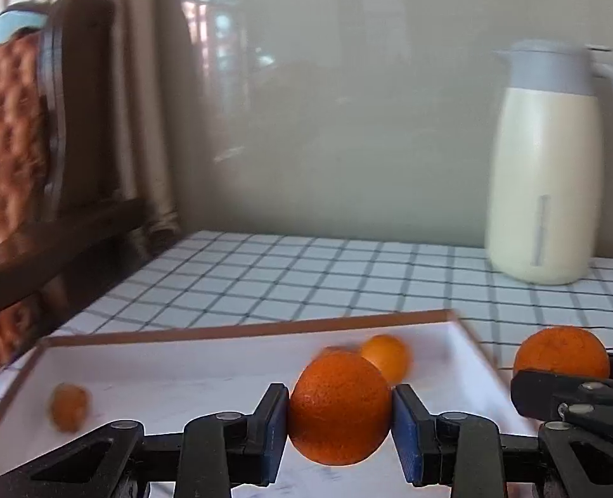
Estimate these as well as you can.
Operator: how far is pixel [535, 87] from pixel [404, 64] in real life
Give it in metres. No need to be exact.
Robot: approx 0.21m
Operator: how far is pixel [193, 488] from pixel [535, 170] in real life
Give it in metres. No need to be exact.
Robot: approx 0.49m
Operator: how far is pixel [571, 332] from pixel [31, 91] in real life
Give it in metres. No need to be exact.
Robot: approx 0.70m
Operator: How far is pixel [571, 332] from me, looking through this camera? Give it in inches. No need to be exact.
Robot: Somewhere near 7in.
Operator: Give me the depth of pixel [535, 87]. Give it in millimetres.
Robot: Roughly 442mm from the viewpoint.
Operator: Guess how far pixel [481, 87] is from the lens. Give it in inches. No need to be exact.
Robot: Looks like 23in.
